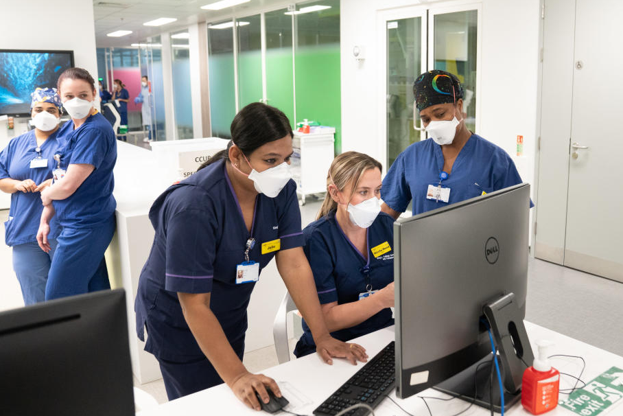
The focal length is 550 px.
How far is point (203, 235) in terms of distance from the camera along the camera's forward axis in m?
1.47

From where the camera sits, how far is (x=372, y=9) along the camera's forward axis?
6.22 metres

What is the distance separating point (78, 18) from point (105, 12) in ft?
7.56

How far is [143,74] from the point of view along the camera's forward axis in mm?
14309

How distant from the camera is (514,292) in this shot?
142 cm

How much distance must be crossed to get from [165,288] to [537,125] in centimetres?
394

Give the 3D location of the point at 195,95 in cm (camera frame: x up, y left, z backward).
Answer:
(222, 229, -1078)

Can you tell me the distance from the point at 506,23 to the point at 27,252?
4.16 m

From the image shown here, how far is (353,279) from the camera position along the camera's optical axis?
1.84 metres

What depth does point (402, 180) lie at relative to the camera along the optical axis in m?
2.42

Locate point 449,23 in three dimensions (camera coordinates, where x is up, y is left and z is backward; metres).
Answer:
(1.83, -1.37, -5.42)

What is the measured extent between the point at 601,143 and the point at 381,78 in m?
2.81

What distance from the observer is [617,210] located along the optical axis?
13.2 feet

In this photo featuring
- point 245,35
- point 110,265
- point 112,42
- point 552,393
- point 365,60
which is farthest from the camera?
point 112,42

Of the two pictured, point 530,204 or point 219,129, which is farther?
point 219,129

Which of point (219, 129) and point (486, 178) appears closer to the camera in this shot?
point (486, 178)

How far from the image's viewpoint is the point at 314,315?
5.55 ft

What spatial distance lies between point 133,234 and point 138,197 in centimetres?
46

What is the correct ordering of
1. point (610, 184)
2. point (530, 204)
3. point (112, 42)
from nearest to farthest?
1. point (530, 204)
2. point (610, 184)
3. point (112, 42)

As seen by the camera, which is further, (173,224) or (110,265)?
(110,265)

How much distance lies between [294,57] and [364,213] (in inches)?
248

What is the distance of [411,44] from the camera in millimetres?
5865

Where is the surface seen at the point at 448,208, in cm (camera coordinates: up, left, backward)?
(0, -30, -120)
